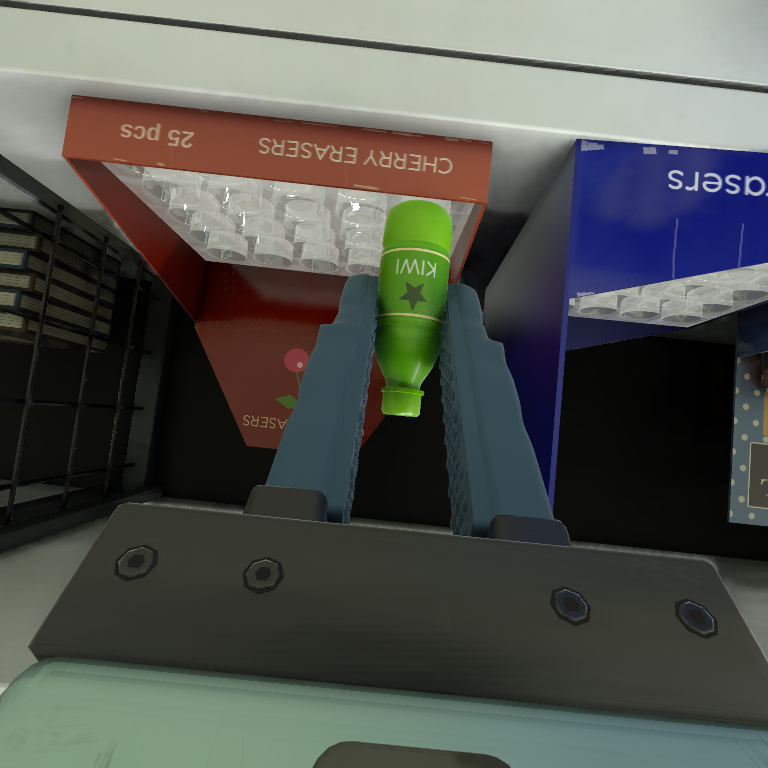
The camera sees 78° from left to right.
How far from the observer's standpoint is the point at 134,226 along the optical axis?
0.811ft

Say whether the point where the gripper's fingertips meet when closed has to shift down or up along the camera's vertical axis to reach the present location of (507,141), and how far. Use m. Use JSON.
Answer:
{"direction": "up", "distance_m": 0.070}

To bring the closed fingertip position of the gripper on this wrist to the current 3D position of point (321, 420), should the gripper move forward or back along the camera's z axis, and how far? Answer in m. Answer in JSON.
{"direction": "back", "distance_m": 0.070}

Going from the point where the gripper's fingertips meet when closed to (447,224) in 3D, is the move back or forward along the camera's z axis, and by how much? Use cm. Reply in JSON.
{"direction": "back", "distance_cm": 1.8}

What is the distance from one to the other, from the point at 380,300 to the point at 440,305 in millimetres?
18

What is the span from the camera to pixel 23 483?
1.025 feet

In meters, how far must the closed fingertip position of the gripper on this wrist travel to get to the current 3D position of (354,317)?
0.038

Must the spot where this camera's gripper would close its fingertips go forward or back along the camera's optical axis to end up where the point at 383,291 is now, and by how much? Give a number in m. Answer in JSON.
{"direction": "back", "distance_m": 0.020}

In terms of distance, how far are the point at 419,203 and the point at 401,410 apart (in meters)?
0.063

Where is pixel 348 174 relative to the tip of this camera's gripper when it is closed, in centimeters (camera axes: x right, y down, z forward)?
(-2.3, -5.6, 2.7)

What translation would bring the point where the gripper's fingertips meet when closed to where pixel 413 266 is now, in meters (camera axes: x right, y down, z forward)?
(0.000, -0.006, -0.024)

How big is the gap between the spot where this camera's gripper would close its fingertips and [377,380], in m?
0.177

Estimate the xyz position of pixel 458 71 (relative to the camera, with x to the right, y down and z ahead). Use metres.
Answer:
(0.029, -0.121, 0.185)

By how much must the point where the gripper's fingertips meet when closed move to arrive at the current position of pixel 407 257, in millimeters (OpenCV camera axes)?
(-2, -9, -23)

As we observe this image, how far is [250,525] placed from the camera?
62 mm

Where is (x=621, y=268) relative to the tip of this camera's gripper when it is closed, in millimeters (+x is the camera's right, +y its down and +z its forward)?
(82, -15, 16)

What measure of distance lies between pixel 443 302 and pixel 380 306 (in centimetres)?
1.9

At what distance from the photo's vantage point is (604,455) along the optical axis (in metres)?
0.483

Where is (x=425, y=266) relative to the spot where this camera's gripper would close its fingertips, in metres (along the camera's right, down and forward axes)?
(0.003, -0.006, -0.024)

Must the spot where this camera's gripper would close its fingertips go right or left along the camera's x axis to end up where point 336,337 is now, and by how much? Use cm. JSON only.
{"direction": "left", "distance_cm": 2.1}
